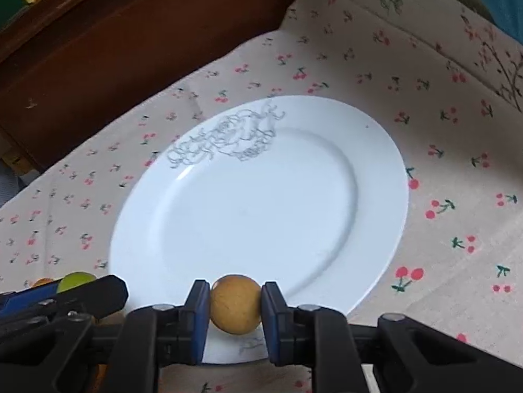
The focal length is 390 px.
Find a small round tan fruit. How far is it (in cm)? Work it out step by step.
Pixel: (236, 296)
Endpoints: (235, 274), (235, 334)
Span in the image = 334 - 274 = 60 px
True span ≈ 2.3 cm
Distance from the camera = focal length · true span / span in the image = 390 · 2.3 / 60 = 14.9 cm
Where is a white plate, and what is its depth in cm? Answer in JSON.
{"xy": [291, 192], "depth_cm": 25.2}
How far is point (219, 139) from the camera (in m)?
0.310
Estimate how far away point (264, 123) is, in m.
0.299
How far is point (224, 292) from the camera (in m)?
0.145
